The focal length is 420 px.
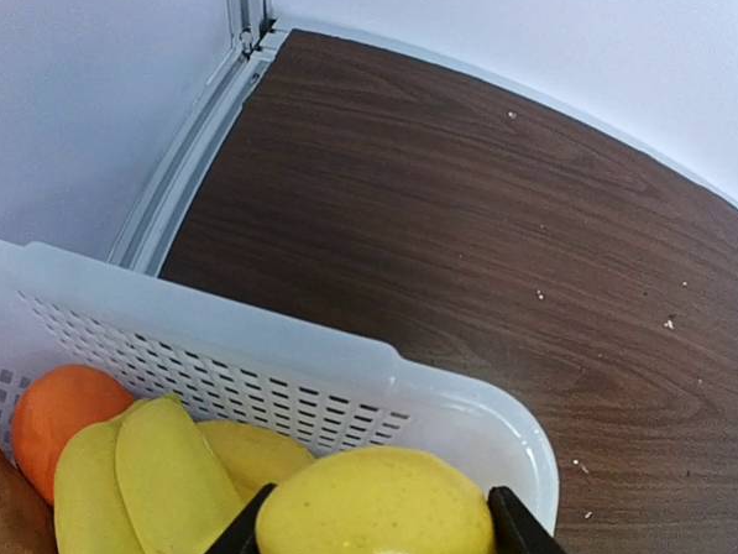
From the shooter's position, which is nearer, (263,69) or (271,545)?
(271,545)

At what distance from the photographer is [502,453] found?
0.12m

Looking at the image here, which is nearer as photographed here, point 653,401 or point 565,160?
point 653,401

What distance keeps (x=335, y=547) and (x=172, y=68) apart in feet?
1.10

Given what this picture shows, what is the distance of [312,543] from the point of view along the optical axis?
0.06 metres

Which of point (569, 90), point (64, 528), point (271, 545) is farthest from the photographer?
point (569, 90)

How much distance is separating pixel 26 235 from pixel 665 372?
1.409 ft

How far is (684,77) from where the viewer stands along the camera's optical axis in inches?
10.54

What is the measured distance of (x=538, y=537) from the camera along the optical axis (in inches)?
2.53

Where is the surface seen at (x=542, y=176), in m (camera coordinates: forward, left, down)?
(0.296, -0.133, -0.079)

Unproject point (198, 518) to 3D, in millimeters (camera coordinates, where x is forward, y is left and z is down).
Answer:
(95, 48, 66)

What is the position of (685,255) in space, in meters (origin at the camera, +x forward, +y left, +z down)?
(0.296, -0.281, -0.022)

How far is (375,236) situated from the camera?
0.26 meters

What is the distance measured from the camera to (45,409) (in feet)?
0.45

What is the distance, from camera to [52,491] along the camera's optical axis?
0.407 feet

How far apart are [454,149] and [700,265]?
252mm

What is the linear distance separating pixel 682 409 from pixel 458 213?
23.0 centimetres

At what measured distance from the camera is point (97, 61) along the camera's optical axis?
18.9 cm

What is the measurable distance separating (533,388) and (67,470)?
0.786ft

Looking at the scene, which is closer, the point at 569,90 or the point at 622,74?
the point at 622,74

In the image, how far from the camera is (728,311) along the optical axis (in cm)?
28.4

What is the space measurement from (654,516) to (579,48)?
374 millimetres

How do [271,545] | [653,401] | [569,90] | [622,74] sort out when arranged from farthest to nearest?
1. [569,90]
2. [622,74]
3. [653,401]
4. [271,545]
